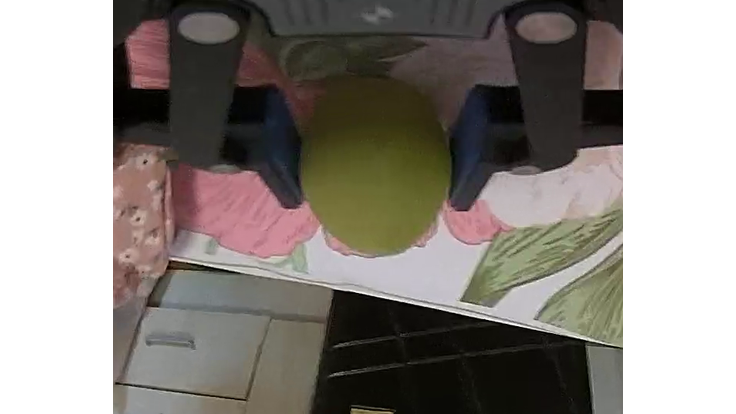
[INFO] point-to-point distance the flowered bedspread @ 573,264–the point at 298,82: 10.7 cm
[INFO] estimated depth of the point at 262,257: 20.6 cm
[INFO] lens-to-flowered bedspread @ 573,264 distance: 18.6 cm
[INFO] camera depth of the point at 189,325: 104.8 cm
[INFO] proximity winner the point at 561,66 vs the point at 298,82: the point at 561,66
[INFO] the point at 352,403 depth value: 63.5 cm
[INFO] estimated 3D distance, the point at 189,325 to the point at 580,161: 100.0 cm
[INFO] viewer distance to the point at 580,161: 16.2 cm
